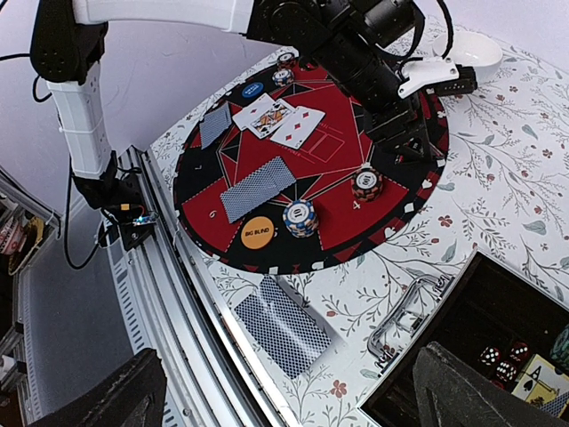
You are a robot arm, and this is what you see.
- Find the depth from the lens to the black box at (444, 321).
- 25.2 centimetres
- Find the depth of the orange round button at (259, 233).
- 40.9 centimetres
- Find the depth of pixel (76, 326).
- 45.4 centimetres
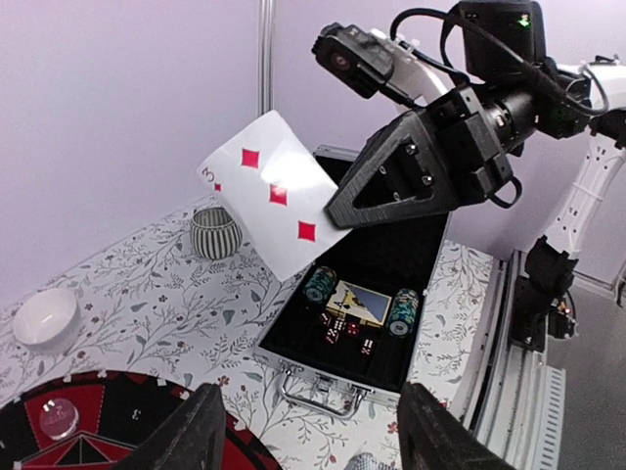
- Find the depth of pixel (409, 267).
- 50.9 centimetres
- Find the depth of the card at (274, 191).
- 18.2 centimetres
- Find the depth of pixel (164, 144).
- 68.8 centimetres
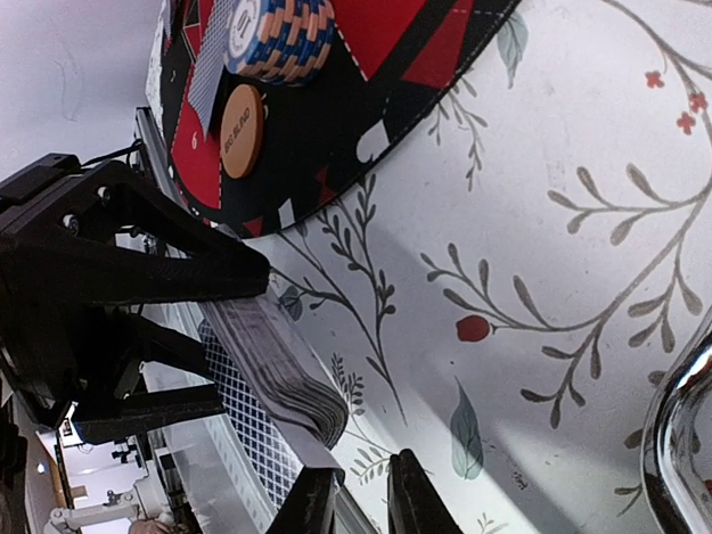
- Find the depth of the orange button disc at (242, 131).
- 17.6 centimetres
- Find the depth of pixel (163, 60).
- 34.5 centimetres
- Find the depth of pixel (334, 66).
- 12.3 centimetres
